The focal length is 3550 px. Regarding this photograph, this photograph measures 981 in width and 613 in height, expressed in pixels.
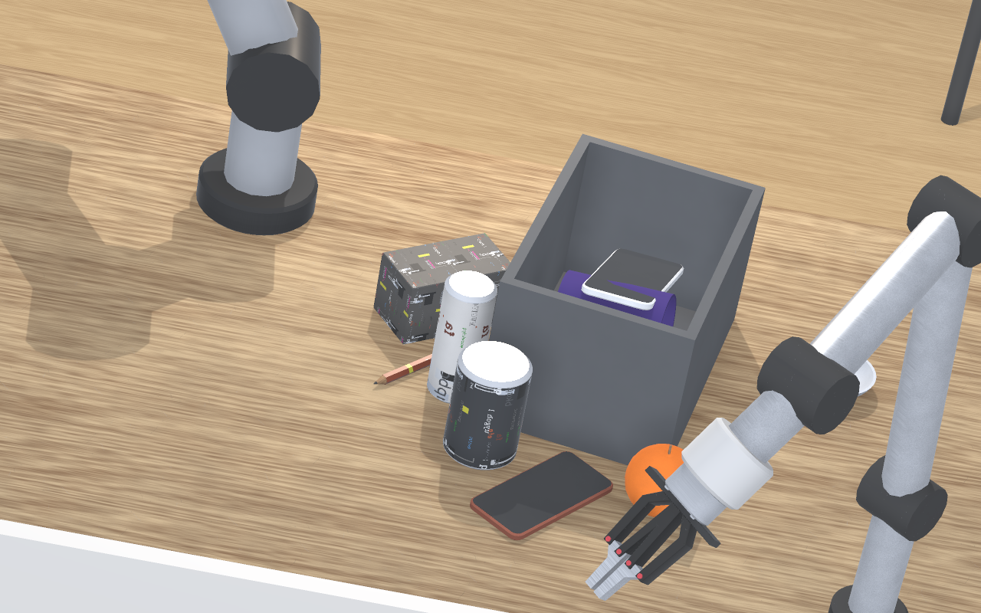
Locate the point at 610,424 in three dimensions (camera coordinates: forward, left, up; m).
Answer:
(3.522, -0.119, -0.118)

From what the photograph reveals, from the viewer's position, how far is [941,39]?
573.0 cm

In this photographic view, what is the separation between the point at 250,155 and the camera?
3741 mm

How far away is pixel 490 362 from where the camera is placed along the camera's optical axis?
346.1cm

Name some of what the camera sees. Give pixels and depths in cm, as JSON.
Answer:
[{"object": "box", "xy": [425, 279], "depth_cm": 362.5}, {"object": "phone", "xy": [633, 274], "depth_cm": 364.0}]

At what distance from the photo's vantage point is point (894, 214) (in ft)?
17.34

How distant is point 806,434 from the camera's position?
11.911 feet

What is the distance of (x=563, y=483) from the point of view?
349.0 cm

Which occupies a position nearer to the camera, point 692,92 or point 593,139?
point 593,139

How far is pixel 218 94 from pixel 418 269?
66.52 inches

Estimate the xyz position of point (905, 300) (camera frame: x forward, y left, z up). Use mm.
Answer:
(2982, -349, 5)

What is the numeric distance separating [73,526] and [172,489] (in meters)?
0.11

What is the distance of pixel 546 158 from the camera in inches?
207.26

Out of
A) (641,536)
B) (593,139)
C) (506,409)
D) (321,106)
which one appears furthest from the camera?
(321,106)

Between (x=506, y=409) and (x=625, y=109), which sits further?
(x=625, y=109)

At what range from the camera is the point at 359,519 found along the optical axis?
3.41 meters

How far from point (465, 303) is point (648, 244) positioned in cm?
31.5

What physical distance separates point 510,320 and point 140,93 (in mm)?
672
